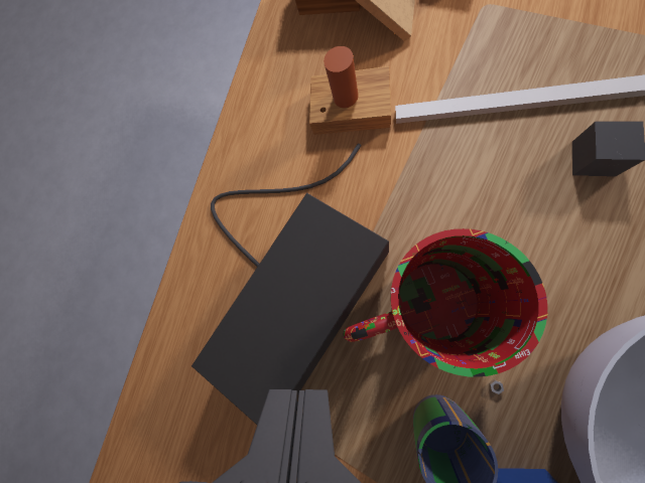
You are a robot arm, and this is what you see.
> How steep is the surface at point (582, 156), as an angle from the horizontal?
90°.
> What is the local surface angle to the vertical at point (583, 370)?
8°.
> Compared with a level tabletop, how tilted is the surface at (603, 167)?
90°.
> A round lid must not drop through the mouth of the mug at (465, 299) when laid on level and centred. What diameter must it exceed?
8 cm.
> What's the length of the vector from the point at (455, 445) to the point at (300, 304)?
18 cm.
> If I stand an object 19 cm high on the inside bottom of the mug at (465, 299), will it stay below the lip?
No.
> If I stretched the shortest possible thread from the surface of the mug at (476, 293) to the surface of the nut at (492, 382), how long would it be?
4 cm.
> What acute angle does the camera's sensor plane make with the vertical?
74°.
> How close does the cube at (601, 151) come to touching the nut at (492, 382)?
20 cm.
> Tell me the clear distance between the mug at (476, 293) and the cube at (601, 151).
13 cm.
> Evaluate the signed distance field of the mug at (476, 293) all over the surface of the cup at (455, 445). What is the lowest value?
4 cm.
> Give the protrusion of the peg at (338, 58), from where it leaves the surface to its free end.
5 cm.
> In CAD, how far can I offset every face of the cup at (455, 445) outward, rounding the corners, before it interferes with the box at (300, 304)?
9 cm.
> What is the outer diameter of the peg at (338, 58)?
3 cm.
